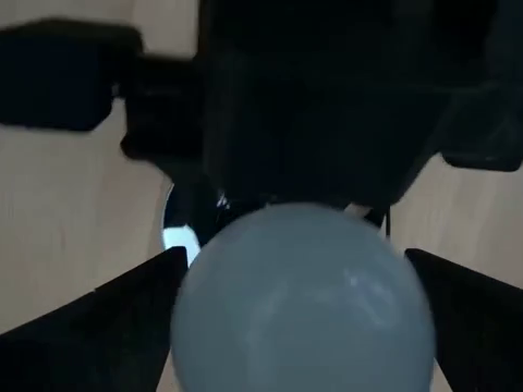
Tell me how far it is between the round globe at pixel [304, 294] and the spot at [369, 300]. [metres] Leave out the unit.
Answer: 0.014
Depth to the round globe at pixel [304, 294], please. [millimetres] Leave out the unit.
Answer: 75
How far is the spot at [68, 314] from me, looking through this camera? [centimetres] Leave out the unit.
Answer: 6.4
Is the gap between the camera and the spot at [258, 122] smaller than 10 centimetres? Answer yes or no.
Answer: yes
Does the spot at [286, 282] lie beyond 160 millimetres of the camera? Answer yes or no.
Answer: no
